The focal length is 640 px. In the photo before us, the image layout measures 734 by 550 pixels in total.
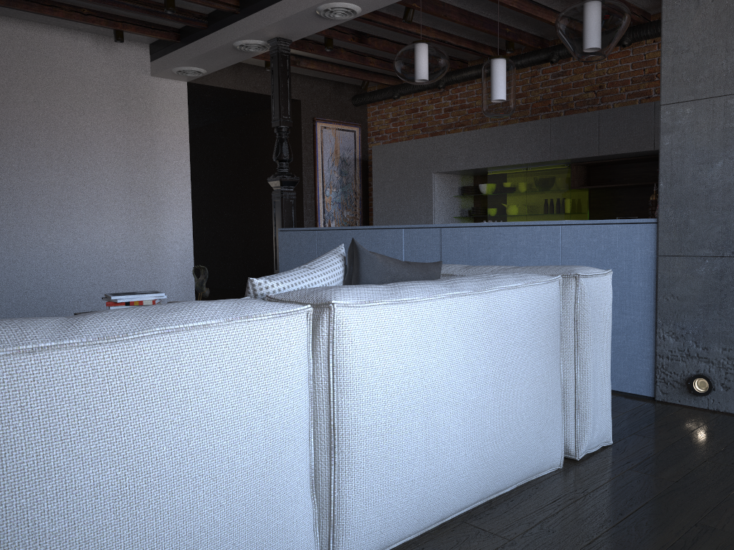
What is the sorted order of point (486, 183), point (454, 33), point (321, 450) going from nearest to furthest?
1. point (321, 450)
2. point (454, 33)
3. point (486, 183)

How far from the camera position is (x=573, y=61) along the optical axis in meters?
6.33

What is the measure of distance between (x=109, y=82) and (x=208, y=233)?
143 inches

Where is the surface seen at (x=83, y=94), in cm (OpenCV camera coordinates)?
(-268, -175, 601)

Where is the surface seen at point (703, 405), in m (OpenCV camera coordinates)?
(1.47, 0.55, 2.78)

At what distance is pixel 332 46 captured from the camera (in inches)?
236

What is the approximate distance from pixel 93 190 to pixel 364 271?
5.02m

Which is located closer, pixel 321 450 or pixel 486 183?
pixel 321 450

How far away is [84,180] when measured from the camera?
6.05 m

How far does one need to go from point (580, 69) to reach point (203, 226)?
5839mm

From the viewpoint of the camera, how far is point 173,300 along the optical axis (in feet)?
22.0

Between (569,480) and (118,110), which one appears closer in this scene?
(569,480)

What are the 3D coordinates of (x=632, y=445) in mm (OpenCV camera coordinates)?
(982, 614, 2349)

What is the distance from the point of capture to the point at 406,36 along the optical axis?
6318 mm

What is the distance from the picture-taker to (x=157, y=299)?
10.8ft

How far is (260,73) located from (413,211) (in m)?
2.40

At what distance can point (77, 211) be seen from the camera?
6014 millimetres

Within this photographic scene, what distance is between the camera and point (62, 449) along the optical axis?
1008mm

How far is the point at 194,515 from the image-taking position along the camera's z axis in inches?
45.5

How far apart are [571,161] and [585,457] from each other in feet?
13.8

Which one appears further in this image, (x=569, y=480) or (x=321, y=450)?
(x=569, y=480)

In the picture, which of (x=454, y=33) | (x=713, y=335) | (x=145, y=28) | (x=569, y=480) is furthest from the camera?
(x=454, y=33)

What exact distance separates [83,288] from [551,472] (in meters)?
5.21
